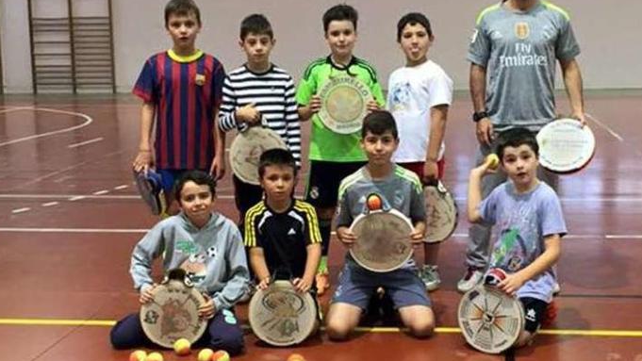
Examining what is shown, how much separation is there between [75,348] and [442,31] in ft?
61.4

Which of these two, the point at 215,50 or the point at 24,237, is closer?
the point at 24,237

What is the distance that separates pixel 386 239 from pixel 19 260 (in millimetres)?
3177

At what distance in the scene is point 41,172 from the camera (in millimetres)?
10310

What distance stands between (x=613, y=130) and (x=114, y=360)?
11152 millimetres

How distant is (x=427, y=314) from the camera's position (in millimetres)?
4459

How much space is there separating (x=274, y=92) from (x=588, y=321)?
2.33 m

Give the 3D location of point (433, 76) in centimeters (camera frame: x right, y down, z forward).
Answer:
(70, -65, 509)

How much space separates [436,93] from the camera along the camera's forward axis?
5.11 meters

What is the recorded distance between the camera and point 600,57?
21704mm

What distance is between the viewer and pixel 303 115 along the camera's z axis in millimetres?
5244

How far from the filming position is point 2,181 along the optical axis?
967 cm

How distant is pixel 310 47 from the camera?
2241 cm

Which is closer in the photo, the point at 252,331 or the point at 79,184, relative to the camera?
the point at 252,331

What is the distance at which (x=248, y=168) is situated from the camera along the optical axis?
5192mm

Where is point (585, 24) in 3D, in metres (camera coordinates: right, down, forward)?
(7.02, -4.15, 21.50)

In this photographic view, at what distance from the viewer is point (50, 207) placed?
322 inches

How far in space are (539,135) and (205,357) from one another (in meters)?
2.35

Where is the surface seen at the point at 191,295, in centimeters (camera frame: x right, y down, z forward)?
(-66, 59, 427)

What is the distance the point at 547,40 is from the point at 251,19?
5.98 feet

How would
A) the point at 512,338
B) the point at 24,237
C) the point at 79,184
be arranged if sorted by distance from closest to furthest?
the point at 512,338 < the point at 24,237 < the point at 79,184

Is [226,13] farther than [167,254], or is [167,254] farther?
[226,13]

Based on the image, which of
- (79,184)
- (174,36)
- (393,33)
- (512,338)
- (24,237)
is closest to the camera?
(512,338)
